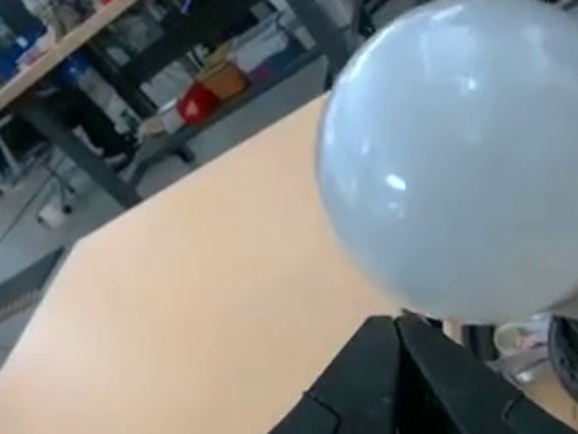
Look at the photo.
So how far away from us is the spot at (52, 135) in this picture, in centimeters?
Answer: 262.9cm
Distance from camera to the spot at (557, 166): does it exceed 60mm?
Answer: Yes
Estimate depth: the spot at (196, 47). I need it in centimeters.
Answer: 299.5cm
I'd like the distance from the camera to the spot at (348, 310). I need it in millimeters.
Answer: 564mm
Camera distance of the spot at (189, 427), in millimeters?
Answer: 592mm
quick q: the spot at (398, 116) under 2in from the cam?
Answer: No
